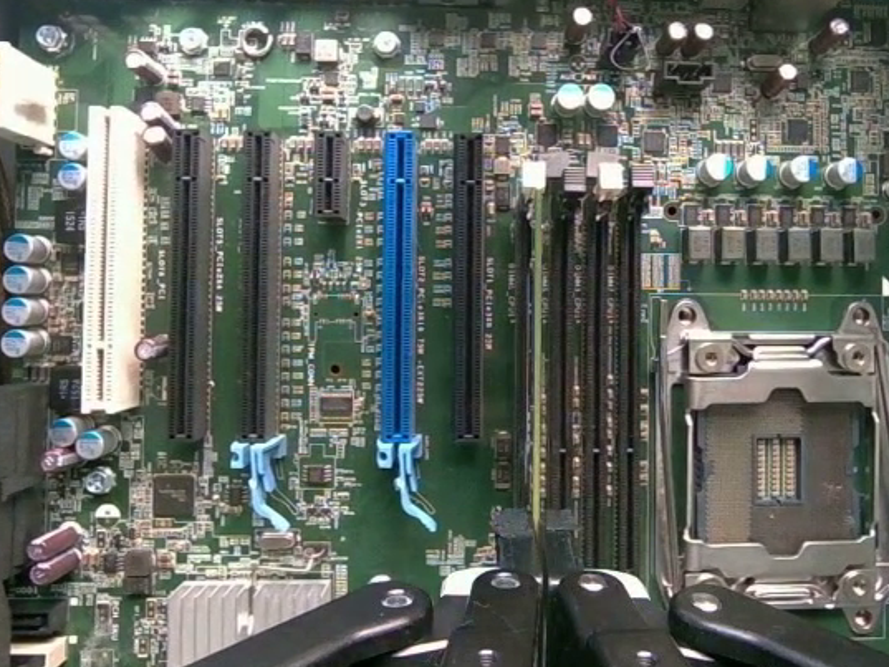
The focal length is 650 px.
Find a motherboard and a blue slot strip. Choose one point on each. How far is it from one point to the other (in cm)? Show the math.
Motherboard: pixel (393, 275), depth ≈ 19.1 cm
Blue slot strip: pixel (399, 446), depth ≈ 18.8 cm
Gap in the image plane ≈ 4.9 cm
Depth gap = 19.1 − 18.8 = 0.3 cm
Straight-line distance = √(gap in the image plane² + depth gap²) = √(4.9² + 0.3²) = 4.9 cm
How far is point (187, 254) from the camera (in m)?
0.191
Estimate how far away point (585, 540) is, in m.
0.197
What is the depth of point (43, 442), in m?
0.185
